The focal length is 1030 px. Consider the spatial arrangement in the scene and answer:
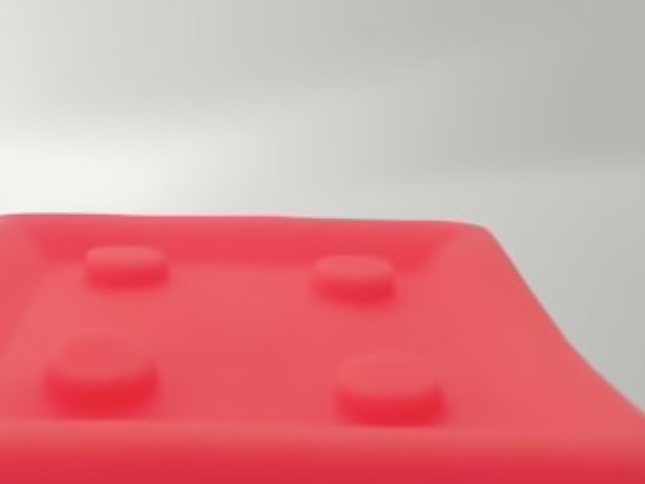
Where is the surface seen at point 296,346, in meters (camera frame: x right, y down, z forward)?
(-0.002, 0.008, 0.082)

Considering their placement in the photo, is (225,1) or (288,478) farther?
(225,1)

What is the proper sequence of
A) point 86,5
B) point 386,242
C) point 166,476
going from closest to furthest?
1. point 166,476
2. point 386,242
3. point 86,5

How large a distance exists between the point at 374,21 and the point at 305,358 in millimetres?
168

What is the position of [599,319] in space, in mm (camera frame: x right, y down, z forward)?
(68, 19, 260)

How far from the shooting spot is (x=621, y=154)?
0.816ft

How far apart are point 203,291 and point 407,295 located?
0.73 inches

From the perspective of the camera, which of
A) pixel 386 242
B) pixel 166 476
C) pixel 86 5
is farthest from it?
pixel 86 5

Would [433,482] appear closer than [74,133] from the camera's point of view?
Yes

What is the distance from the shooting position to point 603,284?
0.26m

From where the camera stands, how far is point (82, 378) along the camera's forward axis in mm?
71

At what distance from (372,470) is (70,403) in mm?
21

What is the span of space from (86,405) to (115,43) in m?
0.18

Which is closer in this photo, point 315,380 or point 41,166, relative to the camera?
point 315,380

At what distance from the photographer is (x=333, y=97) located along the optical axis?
9.47 inches

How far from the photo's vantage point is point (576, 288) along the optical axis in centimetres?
25.8

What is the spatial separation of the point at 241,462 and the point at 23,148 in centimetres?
18.8

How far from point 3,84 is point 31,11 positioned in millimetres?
18

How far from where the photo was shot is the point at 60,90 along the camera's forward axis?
0.775 ft

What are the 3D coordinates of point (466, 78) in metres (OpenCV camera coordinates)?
(0.033, -0.038, 0.241)

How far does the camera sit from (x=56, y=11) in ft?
0.76

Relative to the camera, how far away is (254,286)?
0.09 m

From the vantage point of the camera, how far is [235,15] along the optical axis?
0.768 feet
